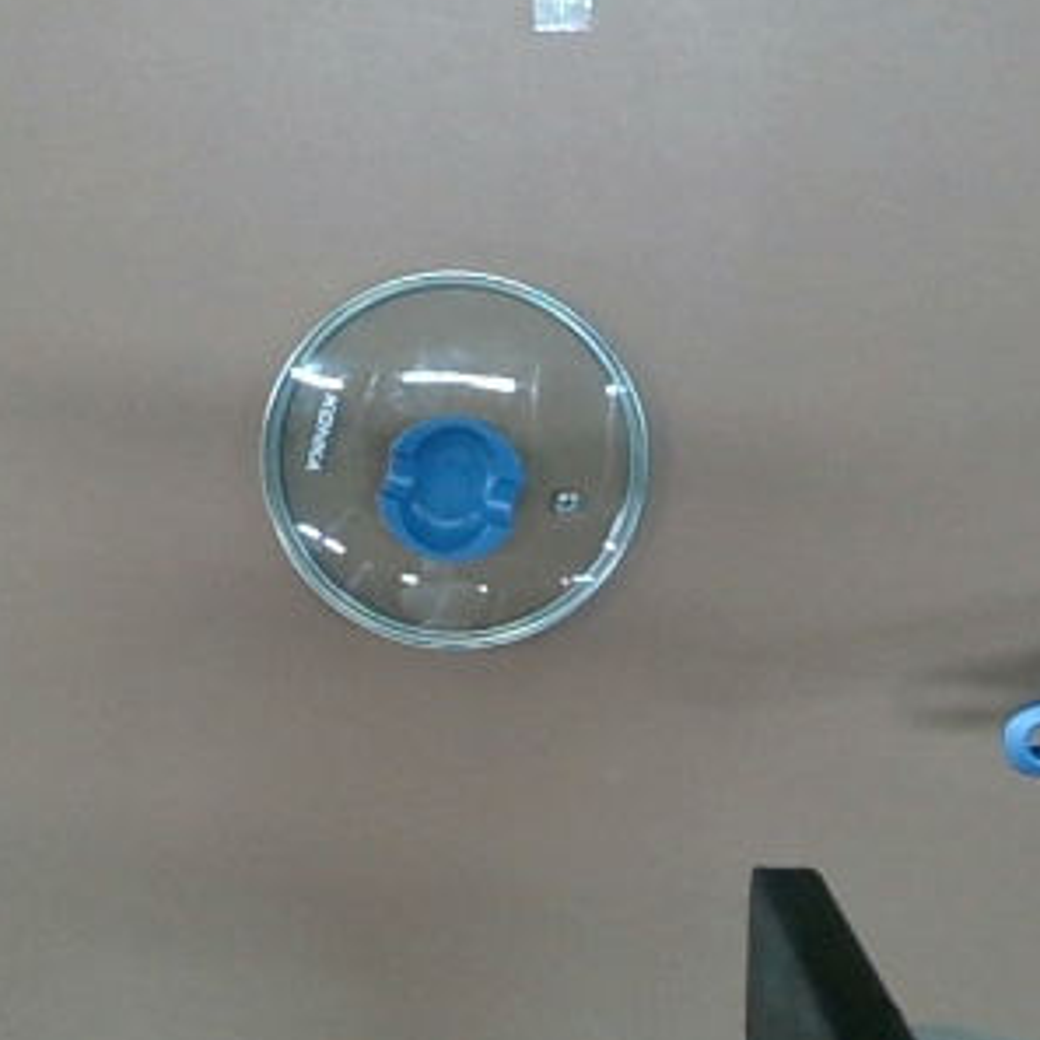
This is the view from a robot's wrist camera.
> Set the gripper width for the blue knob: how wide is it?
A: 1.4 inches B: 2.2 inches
B
